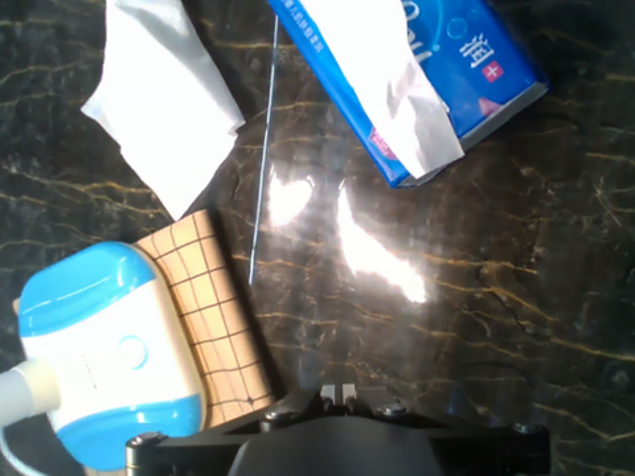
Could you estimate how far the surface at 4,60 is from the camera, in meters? ~0.513 m
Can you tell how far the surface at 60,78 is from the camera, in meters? ~0.487 m
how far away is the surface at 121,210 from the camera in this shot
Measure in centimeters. ~47.4 cm
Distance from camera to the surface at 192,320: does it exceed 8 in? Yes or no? yes
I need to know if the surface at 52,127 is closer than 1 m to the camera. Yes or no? yes
